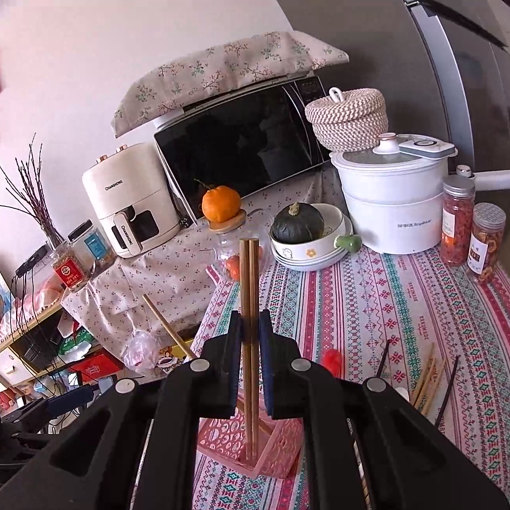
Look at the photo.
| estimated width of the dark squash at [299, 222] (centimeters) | 10.3 |
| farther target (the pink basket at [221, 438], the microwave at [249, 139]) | microwave |
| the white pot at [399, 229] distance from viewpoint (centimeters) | 34.8 |
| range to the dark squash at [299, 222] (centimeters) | 43.5 |
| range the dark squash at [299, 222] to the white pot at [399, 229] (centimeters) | 18.3 |
